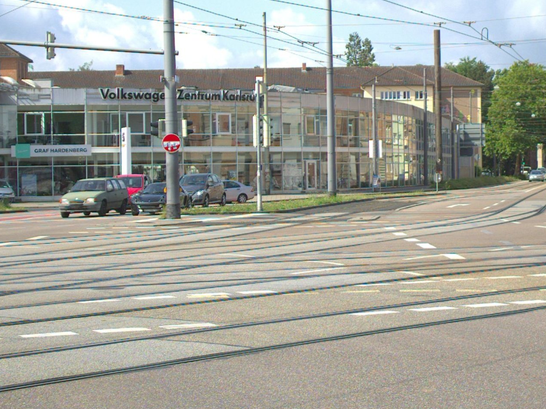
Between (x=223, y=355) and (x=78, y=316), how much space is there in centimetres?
419

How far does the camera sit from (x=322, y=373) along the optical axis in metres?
11.4

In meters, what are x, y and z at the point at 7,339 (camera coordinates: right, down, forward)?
(-2.47, 1.25, 13.80)

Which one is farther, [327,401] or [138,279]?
[138,279]

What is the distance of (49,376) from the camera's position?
1124 cm

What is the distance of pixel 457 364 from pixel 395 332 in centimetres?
229

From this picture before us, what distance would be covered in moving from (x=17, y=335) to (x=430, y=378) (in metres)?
4.62

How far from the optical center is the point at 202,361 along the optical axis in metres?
12.0

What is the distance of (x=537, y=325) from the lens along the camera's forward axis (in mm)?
14668

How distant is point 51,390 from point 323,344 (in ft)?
10.8

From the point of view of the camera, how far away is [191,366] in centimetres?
1181

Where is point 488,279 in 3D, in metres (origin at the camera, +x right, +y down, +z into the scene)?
(3.02, 1.05, 20.67)

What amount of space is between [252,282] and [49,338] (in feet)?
22.7

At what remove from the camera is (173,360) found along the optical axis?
12.0m

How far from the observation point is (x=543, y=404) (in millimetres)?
10064

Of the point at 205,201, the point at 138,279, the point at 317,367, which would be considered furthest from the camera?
the point at 205,201

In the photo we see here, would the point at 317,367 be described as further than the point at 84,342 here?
No

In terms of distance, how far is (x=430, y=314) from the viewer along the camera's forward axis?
51.7ft

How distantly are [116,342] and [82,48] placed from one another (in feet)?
119

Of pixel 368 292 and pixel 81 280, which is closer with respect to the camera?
pixel 368 292

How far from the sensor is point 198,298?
1828cm

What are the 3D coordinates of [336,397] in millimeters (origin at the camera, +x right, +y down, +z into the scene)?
(442, 1339, 10333)

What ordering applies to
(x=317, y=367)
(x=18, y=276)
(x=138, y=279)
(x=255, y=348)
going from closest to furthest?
(x=317, y=367), (x=255, y=348), (x=138, y=279), (x=18, y=276)
